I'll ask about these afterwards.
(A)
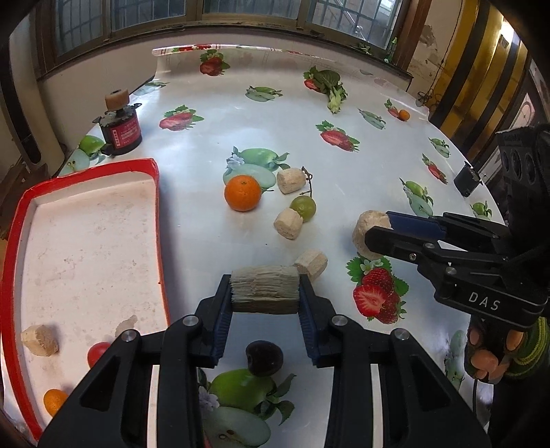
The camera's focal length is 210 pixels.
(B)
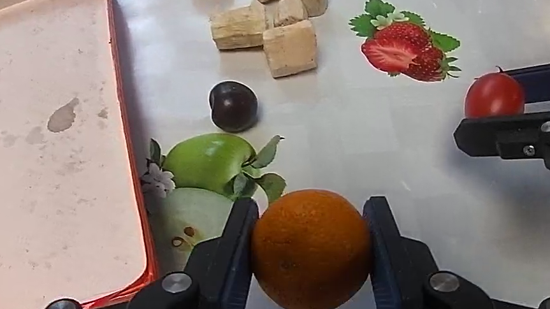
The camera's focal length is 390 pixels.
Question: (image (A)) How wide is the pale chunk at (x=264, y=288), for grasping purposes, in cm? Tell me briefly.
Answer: Close to 3.6 cm.

